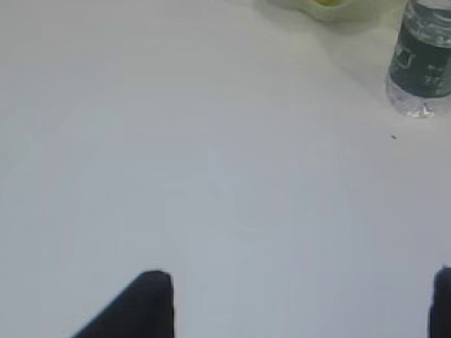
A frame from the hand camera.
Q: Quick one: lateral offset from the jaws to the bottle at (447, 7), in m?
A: 0.108 right
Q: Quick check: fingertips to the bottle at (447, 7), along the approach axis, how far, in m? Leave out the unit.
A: 0.364
